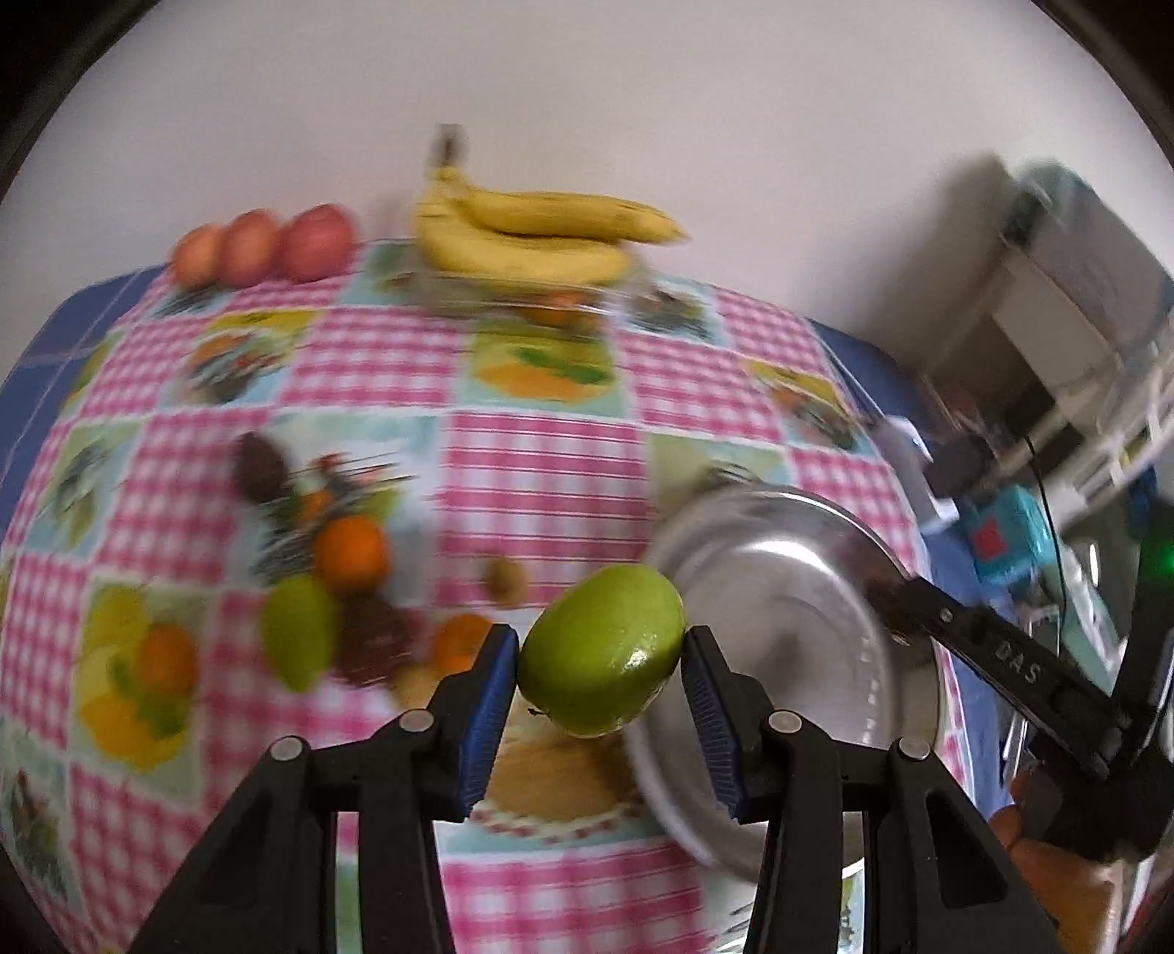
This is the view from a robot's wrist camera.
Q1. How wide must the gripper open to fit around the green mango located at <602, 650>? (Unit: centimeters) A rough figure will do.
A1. 5 centimeters

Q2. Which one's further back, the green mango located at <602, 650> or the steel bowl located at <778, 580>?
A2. the steel bowl

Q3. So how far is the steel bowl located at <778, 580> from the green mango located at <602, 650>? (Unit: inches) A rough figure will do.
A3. 8 inches

